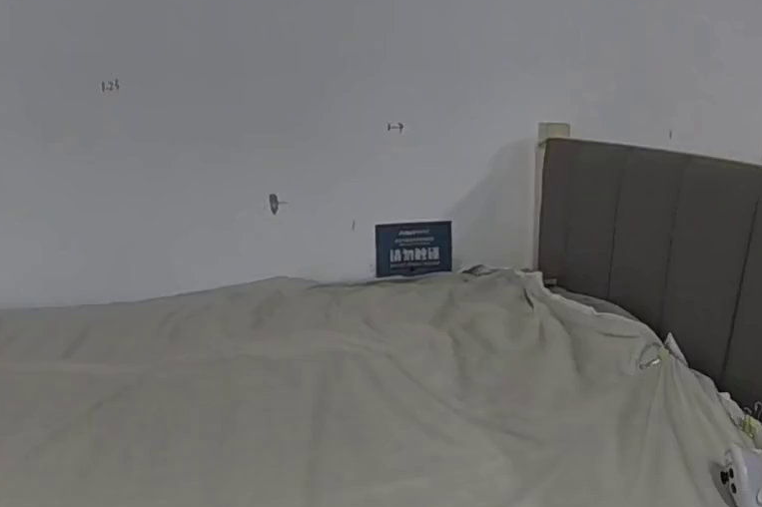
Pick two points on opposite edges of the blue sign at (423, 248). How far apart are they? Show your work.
Actual span ≈ 17.5 cm
Opposite edges: (375, 250), (451, 247)
Span in the image = √((451 − 375)² + (250 − 247)²) = 76 px
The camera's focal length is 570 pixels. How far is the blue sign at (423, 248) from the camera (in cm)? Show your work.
Distance from the camera = focal length × actual span / span in the image = 570 × 17.5 / 76 = 131.2 cm
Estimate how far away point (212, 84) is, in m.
1.118
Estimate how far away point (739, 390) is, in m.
0.561
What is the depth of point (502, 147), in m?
1.217
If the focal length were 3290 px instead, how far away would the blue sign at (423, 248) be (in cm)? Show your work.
Distance from the camera = focal length × actual span / span in the image = 3290 × 17.5 / 76 = 757.6 cm
